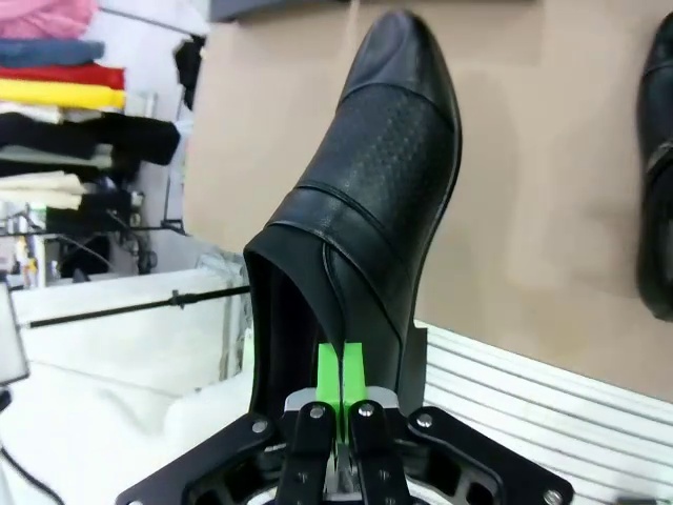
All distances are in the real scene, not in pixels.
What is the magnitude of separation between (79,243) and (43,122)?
1.894 meters

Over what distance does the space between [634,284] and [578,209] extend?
0.086m

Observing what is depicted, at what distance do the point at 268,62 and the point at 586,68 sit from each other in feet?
1.332

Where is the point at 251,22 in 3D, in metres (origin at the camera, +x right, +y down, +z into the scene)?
(-0.130, -0.366, 0.502)

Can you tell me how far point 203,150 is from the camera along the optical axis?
0.585 m

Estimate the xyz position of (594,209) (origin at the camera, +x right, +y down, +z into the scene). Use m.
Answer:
(0.228, -0.045, 0.283)

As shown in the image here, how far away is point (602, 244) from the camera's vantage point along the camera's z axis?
281mm

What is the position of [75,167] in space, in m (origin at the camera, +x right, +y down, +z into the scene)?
(-1.045, -0.371, 1.255)

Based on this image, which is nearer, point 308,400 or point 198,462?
point 198,462

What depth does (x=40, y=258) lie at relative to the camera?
7.055ft

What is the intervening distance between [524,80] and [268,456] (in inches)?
14.36

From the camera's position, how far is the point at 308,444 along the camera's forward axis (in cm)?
9.1

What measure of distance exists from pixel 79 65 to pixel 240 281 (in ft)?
4.182

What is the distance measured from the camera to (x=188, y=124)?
179.7 centimetres

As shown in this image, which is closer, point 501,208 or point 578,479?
point 501,208

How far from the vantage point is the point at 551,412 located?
43.2 cm

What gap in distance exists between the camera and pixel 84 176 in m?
1.303

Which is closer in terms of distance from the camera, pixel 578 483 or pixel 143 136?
pixel 578 483

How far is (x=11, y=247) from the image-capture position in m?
2.101

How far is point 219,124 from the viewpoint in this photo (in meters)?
0.557

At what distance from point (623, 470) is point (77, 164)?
182.1 centimetres

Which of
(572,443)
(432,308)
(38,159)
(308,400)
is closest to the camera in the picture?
(308,400)

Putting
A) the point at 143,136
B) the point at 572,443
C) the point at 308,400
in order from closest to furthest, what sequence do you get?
the point at 308,400, the point at 572,443, the point at 143,136
